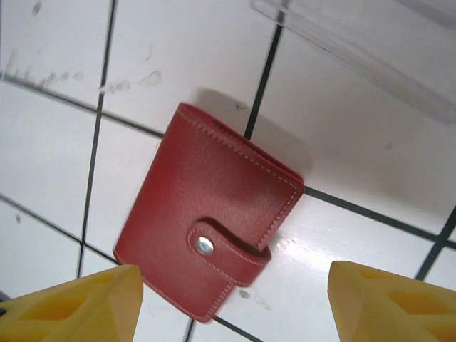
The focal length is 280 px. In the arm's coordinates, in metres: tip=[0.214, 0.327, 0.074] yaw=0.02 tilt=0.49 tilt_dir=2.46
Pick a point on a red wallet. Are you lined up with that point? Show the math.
Red wallet: at (207, 235)
Going straight down, the gripper lands at: (268, 232)
Gap right in the picture ≈ -0.029 m
Gap up in the picture ≈ -0.003 m
Picture right, in the arm's axes = (cos(yaw), sin(yaw)) = (cos(0.02), sin(0.02)) = (1.000, 0.020)
Picture up, in the arm's axes = (-sin(yaw), cos(yaw)) = (-0.020, 1.000)
Move = gap right * picture right + gap up * picture up = -0.029 * (1.000, 0.020) + (-0.003) * (-0.020, 1.000) = (-0.029, -0.004) m
Target = tip + move = (0.214, 0.327) + (-0.029, -0.004) = (0.185, 0.323) m
Length of the move = sqrt((-0.029)^2 + (-0.004)^2) = 0.029 m
Lined up (within 0.02 m)? 0.029 >= 0.02, so no
